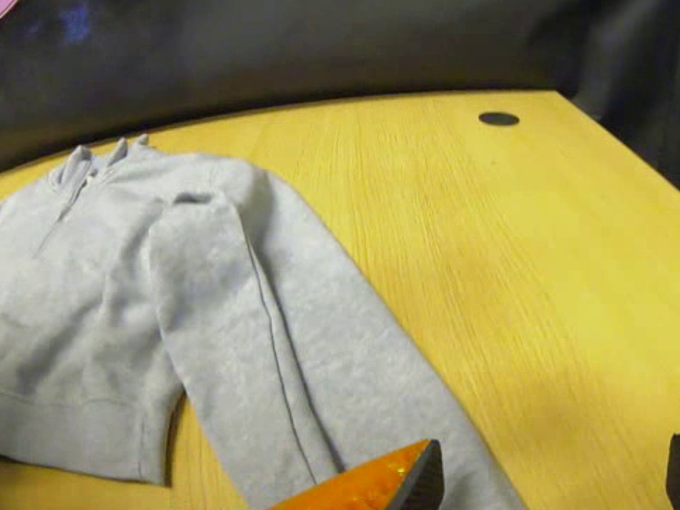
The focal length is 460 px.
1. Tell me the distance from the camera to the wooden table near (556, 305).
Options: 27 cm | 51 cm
27 cm
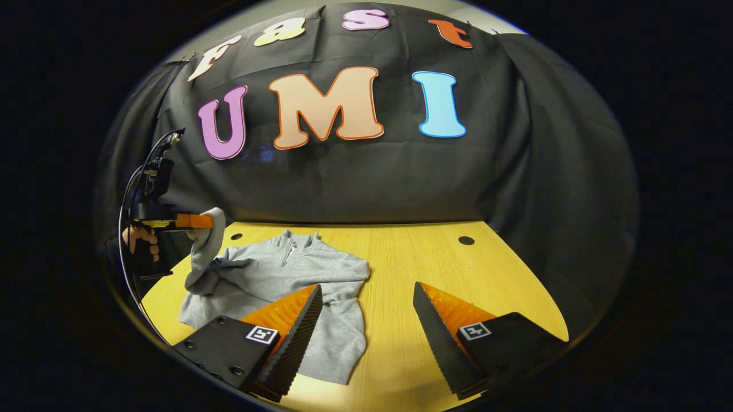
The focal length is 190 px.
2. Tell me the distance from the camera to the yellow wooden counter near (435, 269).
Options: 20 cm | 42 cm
42 cm
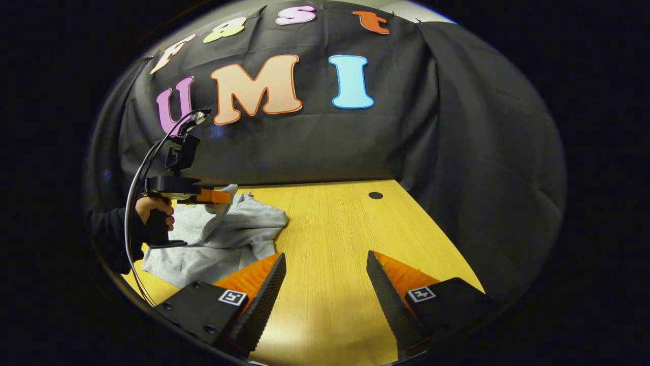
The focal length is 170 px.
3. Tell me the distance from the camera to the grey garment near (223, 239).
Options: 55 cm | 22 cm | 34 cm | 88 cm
34 cm
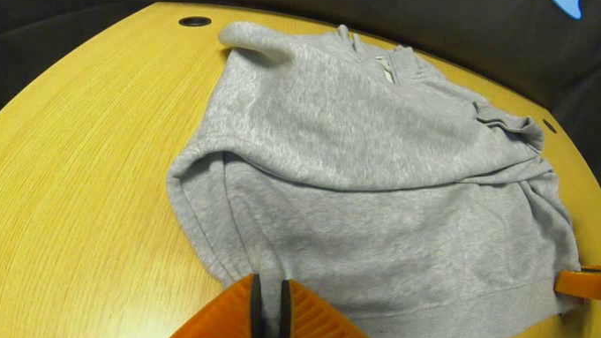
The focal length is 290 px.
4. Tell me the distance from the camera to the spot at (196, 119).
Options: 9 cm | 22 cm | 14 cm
22 cm
